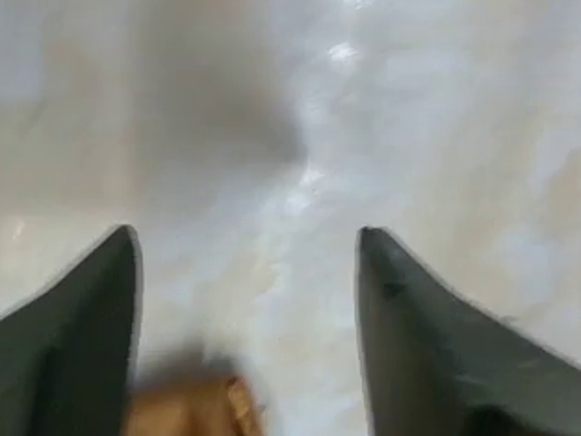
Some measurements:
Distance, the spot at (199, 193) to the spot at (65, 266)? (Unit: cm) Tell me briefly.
3.1 centimetres or so.
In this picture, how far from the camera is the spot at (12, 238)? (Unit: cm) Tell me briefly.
Around 15.7 centimetres.
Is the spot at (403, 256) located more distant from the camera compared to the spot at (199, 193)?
No.
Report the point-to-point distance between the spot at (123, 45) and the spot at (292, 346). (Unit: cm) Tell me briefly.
Around 8.2 centimetres.
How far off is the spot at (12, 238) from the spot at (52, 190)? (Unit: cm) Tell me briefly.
It's about 1.3 centimetres.
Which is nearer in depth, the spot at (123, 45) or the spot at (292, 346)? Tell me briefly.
The closer one is the spot at (123, 45).
